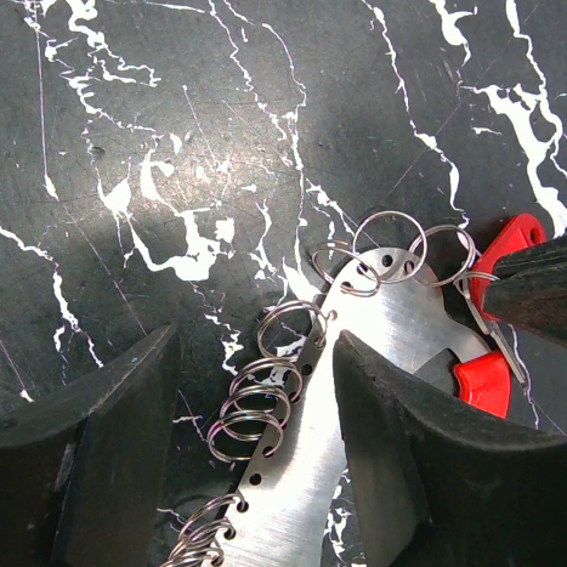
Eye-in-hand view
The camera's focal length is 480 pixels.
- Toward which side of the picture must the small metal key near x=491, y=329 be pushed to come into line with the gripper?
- left
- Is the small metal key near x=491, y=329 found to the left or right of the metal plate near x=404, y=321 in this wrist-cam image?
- right
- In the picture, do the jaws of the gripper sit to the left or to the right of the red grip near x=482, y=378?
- left
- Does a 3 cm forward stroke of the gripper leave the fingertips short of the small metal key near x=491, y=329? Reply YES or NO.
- NO
